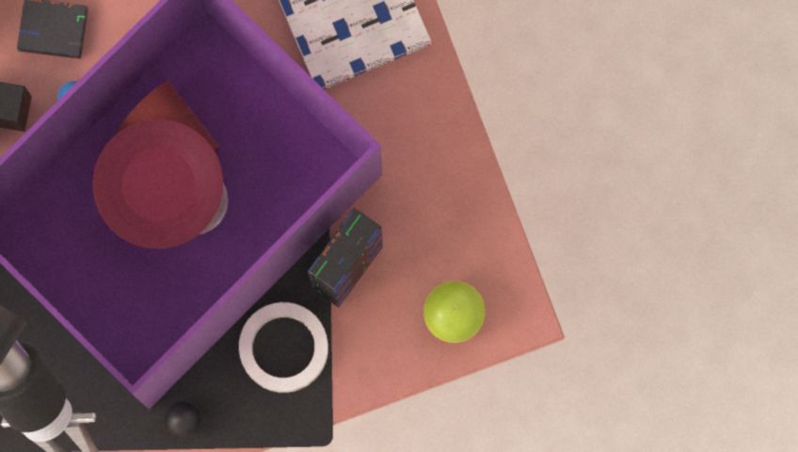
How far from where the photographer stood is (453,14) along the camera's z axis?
4.439m

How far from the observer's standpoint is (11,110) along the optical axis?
360.4 centimetres

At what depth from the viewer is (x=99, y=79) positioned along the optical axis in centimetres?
350.1

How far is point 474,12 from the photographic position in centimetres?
444.0

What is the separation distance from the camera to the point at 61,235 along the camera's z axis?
3649mm

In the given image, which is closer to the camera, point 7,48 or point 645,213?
point 7,48

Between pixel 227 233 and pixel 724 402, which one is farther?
pixel 724 402

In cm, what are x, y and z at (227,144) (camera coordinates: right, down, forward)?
(-20.9, -9.9, 366.4)

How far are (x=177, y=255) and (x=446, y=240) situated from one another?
1.071ft

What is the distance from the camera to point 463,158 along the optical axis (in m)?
3.664

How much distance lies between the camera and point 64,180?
3658mm

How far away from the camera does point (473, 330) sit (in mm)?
3586

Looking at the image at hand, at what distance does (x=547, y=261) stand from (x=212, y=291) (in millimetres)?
871

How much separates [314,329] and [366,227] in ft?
0.643

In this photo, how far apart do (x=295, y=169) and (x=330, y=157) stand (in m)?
0.046

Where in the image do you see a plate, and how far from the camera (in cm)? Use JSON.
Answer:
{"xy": [157, 184], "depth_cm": 356.2}

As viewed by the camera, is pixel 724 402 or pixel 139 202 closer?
pixel 139 202

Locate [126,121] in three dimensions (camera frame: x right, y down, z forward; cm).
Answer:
(-32.3, -12.3, 357.4)
